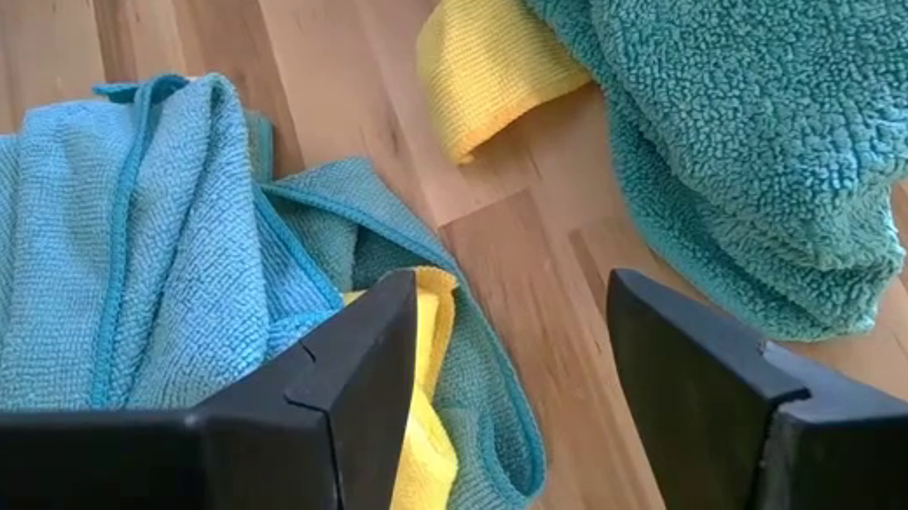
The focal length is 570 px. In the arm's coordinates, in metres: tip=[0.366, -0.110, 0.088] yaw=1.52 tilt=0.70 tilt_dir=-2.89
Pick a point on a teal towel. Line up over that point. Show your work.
Teal towel: pixel (144, 266)
Going straight down, the gripper lands at: (564, 328)
Gap right in the picture ≈ -0.120 m
Gap up in the picture ≈ 0.015 m
Picture right, in the arm's axes = (cos(yaw), sin(yaw)) = (cos(1.52), sin(1.52)) = (0.051, 0.999)
Picture up, in the arm's axes = (-sin(yaw), cos(yaw)) = (-0.999, 0.051)
Move = gap right × picture right + gap up × picture up = -0.120 × (0.051, 0.999) + 0.015 × (-0.999, 0.051) = (-0.021, -0.119) m
Goal = tip + move = (0.366, -0.110) + (-0.021, -0.119) = (0.345, -0.229) m
Distance to move = √((-0.021)² + (-0.119)²) = 0.121 m
Lined up before moving (within 0.02 m)? 0.121 ≥ 0.02, so no
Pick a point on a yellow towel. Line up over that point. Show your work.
Yellow towel: pixel (426, 465)
Going straight down, the gripper lands at: (564, 328)
Gap right in the picture ≈ -0.037 m
Gap up in the picture ≈ -0.040 m
Picture right, in the arm's axes = (cos(yaw), sin(yaw)) = (cos(1.52), sin(1.52)) = (0.051, 0.999)
Picture up, in the arm's axes = (-sin(yaw), cos(yaw)) = (-0.999, 0.051)
Move = gap right × picture right + gap up × picture up = -0.037 × (0.051, 0.999) + (-0.040) × (-0.999, 0.051) = (0.038, -0.039) m
Goal = tip + move = (0.366, -0.110) + (0.038, -0.039) = (0.404, -0.149) m
Distance to move = √(0.038² + (-0.039)²) = 0.054 m
Lined up before moving (within 0.02 m)? 0.054 ≥ 0.02, so no
